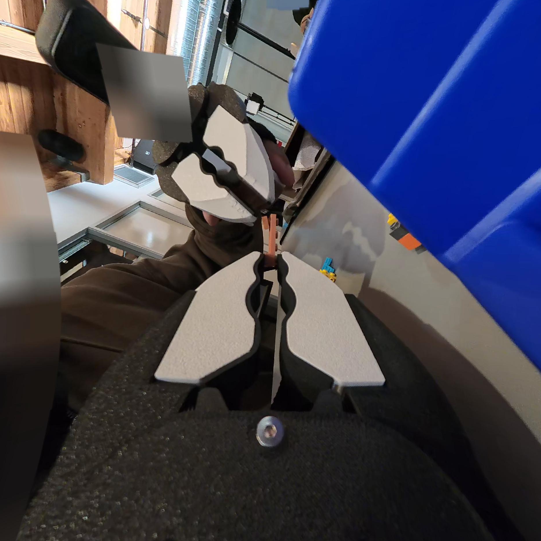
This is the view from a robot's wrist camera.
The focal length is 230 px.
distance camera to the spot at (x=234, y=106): 15.9 centimetres
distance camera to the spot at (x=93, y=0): 223.8 centimetres
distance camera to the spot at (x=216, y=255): 37.6 centimetres
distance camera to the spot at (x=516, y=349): 8.0 centimetres
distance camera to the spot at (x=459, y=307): 10.4 centimetres
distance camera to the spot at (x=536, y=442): 6.8 centimetres
